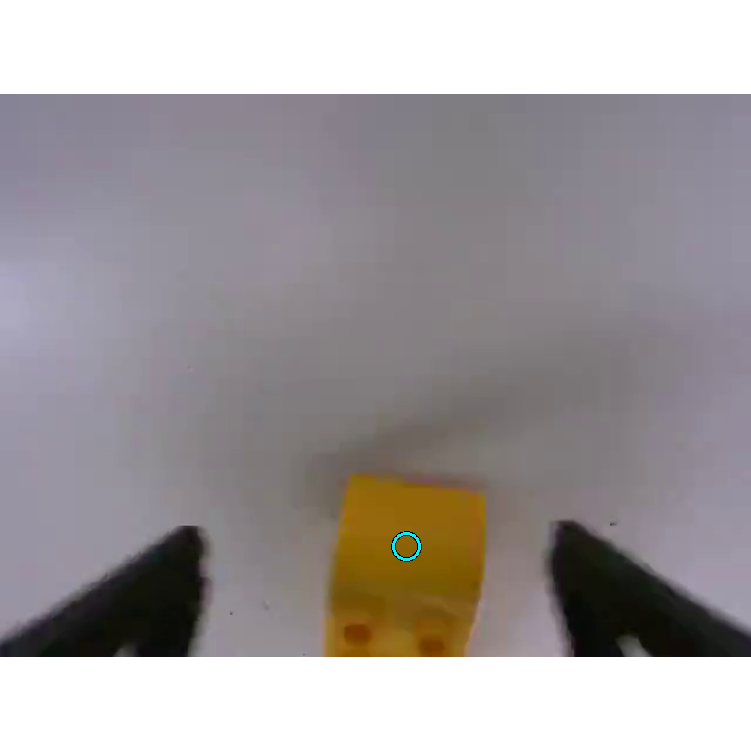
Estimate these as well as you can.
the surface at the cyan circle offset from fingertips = Right: 0.5cm, up: 0.3cm, back: 0.2cm.
